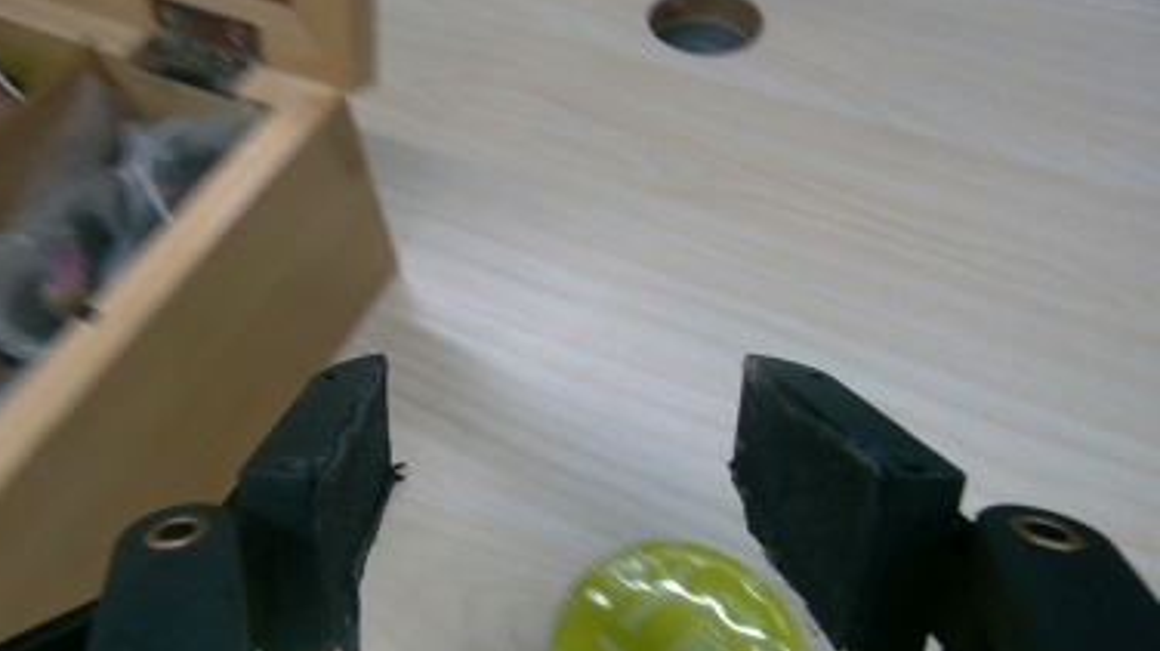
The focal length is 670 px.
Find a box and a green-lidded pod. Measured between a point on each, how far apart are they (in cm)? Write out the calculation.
Box: at (131, 405), depth ~ 14.4 cm
Green-lidded pod: at (686, 637), depth ~ 13.6 cm
Offset across the image ~ 12.6 cm
Depth offset = 14.4 - 13.6 = 0.8 cm
Distance = sqrt(offset across the image**2 + depth offset**2) = sqrt(12.6**2 + 0.8**2) = 12.6 cm
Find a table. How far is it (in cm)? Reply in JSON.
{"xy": [778, 220], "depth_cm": 23.5}
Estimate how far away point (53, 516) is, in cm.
13.6
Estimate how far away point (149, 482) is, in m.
0.158
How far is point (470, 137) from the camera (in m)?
0.265
